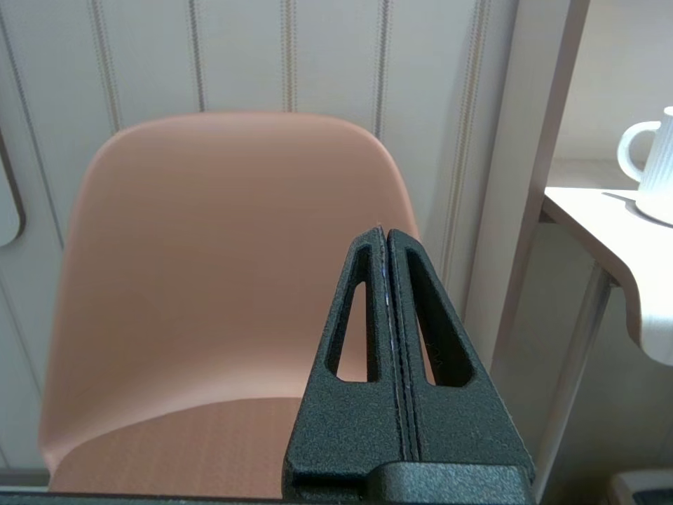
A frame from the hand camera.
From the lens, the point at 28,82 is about 54.8 cm away.
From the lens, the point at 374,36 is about 53.1 cm away.
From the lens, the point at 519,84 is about 48.3 cm away.
